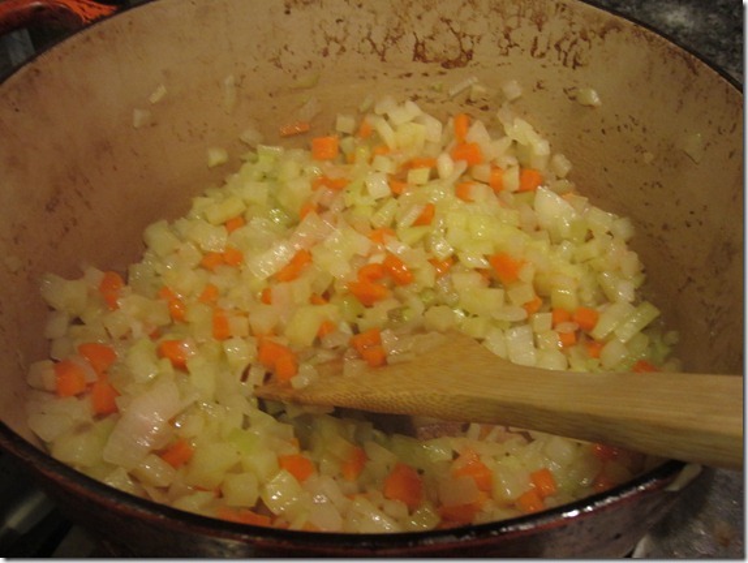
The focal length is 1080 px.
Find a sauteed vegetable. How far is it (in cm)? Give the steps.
Pixel: (352, 301)
Opposite edges: (29, 405), (639, 265)
Size in the image = sqrt((639 - 29)**2 + (405 - 265)**2) = 626 px
Real size ~ 21.9 cm
Depth = focal length * real size / size in the image = 1080 * 21.9 / 626 = 37.8 cm
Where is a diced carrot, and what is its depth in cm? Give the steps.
Pixel: (243, 516)
Opposite edges: (216, 511), (271, 521)
Size in the image = sqrt((271 - 216)**2 + (521 - 511)**2) = 56 px
Real size ~ 1.6 cm
Depth = focal length * real size / size in the image = 1080 * 1.6 / 56 = 30.9 cm
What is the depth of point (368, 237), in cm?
39.6
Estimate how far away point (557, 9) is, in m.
0.380
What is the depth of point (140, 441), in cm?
33.4
